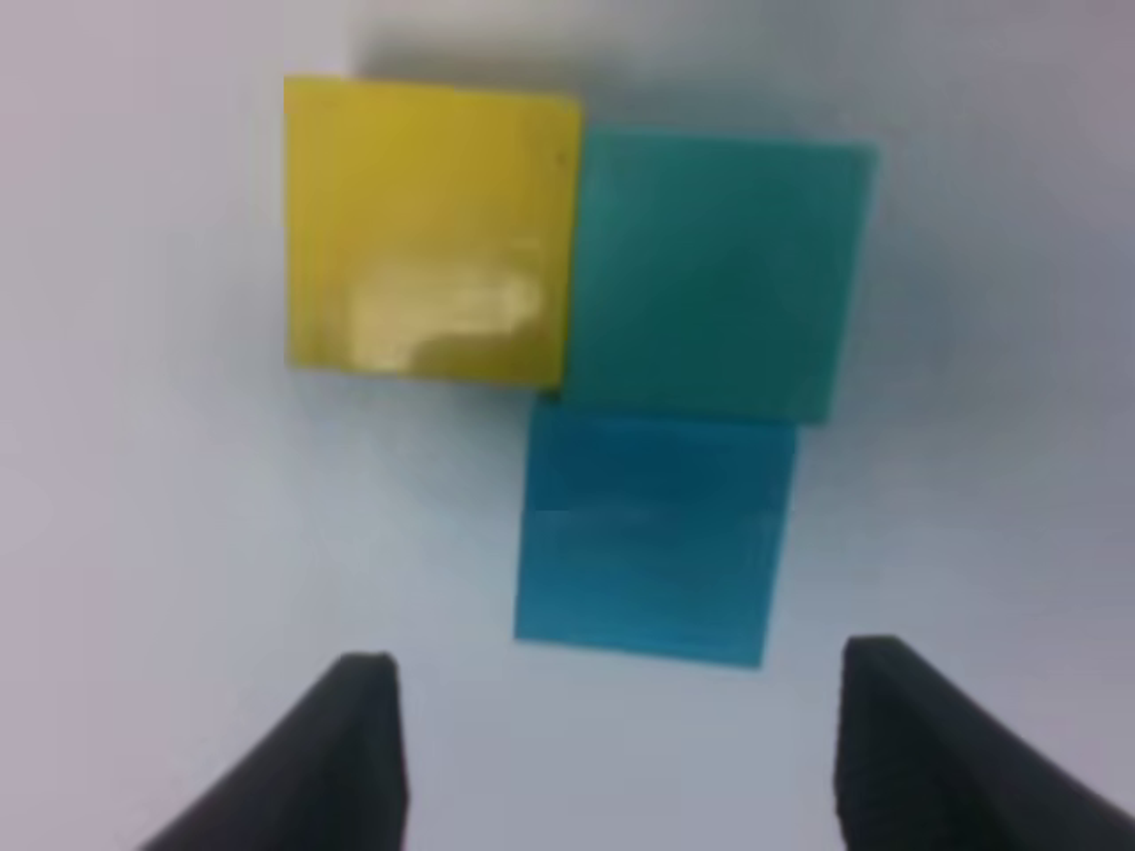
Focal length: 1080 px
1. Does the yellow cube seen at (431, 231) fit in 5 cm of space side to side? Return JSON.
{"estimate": true}
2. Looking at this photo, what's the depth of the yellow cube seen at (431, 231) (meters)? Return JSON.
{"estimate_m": 0.147}
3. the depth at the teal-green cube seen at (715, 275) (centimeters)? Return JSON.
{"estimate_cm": 14.8}
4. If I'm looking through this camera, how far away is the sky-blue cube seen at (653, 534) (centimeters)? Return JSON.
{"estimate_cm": 15.9}
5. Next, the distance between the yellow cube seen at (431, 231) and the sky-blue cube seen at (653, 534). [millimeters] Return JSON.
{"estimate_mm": 54}
